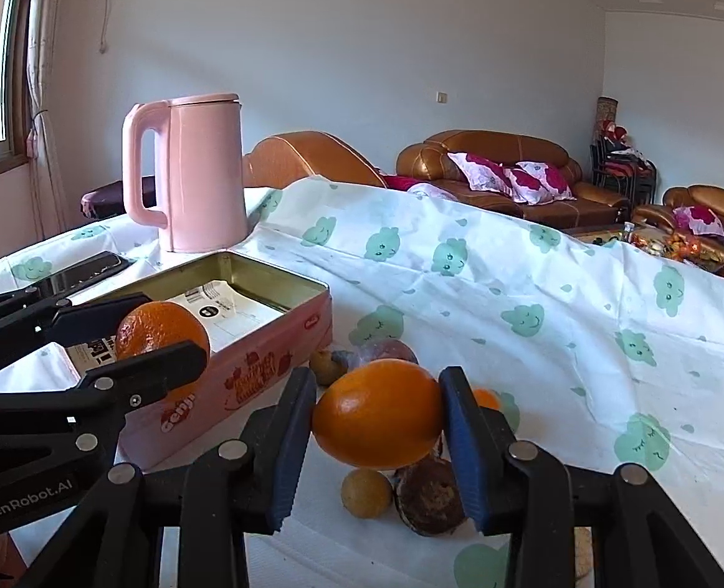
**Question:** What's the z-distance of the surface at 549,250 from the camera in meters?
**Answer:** 0.41

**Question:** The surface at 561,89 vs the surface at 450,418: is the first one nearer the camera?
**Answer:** Nope

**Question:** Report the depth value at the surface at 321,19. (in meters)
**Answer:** 2.10

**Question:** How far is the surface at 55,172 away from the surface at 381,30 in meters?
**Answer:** 2.35

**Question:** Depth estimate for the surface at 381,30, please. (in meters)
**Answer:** 2.30

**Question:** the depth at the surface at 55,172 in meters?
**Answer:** 1.50

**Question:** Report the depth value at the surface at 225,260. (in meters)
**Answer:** 0.38

